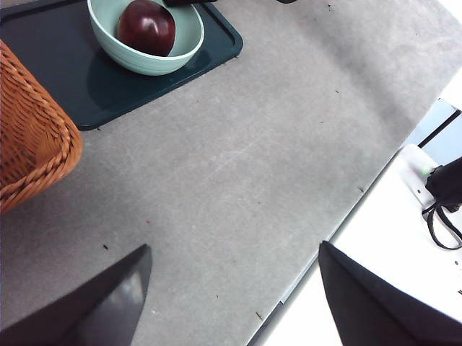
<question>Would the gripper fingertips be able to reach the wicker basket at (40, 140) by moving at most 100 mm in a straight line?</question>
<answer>No</answer>
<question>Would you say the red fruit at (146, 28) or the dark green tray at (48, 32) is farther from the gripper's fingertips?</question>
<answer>dark green tray</answer>
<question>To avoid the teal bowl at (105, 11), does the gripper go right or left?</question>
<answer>right</answer>
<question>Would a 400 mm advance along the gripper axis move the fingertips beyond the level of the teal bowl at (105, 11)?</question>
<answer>Yes</answer>
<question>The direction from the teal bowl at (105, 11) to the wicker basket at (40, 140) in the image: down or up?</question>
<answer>down</answer>
